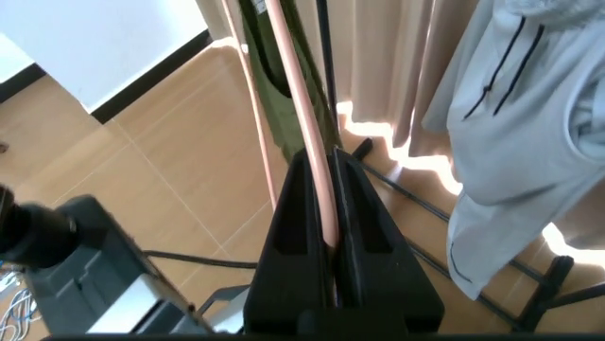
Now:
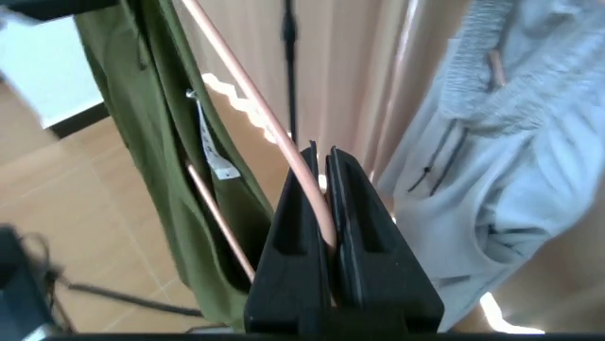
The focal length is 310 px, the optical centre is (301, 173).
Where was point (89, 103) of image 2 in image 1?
[122, 85]
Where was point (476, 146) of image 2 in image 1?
[558, 43]
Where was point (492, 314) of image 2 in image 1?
[553, 240]
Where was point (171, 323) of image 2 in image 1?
[237, 277]
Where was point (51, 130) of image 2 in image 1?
[93, 116]
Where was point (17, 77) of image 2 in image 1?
[54, 68]
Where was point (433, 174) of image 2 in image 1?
[495, 91]
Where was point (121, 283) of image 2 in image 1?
[185, 247]
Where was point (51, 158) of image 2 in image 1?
[99, 142]
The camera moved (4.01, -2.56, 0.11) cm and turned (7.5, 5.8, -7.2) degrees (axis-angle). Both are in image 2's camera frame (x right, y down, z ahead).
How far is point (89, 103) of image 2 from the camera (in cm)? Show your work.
Match in image 1: (122, 85)
Lens distortion: small
With the camera's turn undone = (122, 85) rotated by (-7.5, -5.8, 7.2) degrees = (95, 99)
Shift in x = 95 - 89 = 6 px, too small to triangulate
Depth ≈ 173.6 cm
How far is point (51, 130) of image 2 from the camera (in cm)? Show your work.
Match in image 1: (93, 116)
Lens distortion: small
With the camera's turn undone = (93, 116) rotated by (-7.5, -5.8, 7.2) degrees = (56, 126)
Shift in x = 56 - 51 = 5 px, too small to triangulate
Depth ≈ 169.8 cm
